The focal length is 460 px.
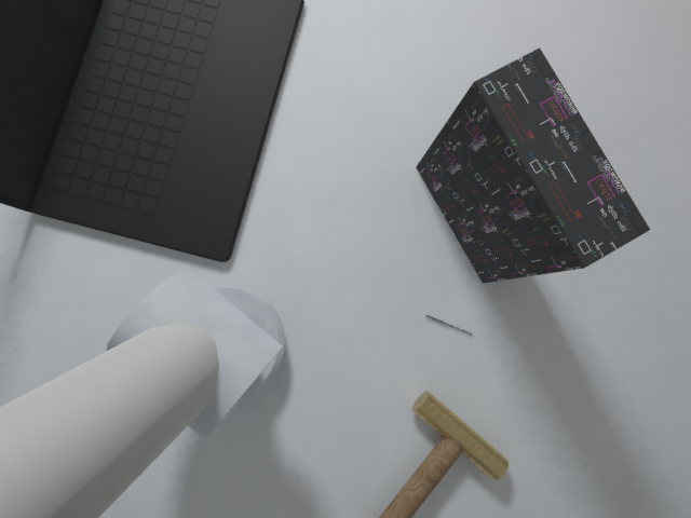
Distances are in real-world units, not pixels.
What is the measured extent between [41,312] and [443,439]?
0.447 metres

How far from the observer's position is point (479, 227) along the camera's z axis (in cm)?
44.5

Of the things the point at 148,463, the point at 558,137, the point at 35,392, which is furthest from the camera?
the point at 558,137

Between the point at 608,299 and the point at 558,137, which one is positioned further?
the point at 608,299

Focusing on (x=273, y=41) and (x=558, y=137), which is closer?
(x=558, y=137)

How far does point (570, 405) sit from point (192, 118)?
20.73 inches

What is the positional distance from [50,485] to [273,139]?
16.12 inches

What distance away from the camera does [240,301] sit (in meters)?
0.466

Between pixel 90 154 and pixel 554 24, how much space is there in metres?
0.561

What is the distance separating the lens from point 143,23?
0.515m

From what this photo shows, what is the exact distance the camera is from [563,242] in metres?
0.325

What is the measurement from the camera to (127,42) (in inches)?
20.12

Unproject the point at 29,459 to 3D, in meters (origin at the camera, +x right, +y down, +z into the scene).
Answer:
(-0.125, 0.080, 0.182)

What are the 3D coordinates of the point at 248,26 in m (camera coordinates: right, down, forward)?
(-0.110, -0.265, 0.522)

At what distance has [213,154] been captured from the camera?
1.653 feet

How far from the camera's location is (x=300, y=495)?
1.583 ft

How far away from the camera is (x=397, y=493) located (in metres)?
0.478

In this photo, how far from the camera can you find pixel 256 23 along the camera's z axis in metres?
0.523

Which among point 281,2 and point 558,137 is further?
point 281,2

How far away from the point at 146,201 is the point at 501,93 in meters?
0.371

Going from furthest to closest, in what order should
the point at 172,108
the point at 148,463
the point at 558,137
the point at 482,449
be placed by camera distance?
the point at 172,108 > the point at 482,449 > the point at 558,137 > the point at 148,463

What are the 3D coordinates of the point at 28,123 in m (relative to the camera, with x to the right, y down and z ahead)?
(-0.317, -0.135, 0.457)

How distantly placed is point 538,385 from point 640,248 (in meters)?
0.201
